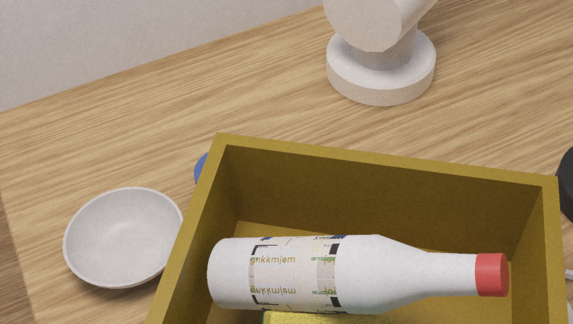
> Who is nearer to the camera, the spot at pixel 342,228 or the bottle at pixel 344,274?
bottle at pixel 344,274
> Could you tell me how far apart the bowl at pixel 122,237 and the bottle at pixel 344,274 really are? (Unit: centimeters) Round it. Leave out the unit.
28
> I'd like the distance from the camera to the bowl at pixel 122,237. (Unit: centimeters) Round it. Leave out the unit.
68
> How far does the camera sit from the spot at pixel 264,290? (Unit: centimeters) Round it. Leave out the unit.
52
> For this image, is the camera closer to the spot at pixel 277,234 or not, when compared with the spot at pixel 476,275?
No.
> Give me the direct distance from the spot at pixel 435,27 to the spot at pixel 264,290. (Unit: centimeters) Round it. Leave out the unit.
51
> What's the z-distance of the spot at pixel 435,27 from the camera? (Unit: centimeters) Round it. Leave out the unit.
89
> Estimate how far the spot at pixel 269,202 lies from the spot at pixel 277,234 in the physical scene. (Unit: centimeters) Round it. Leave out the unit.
4
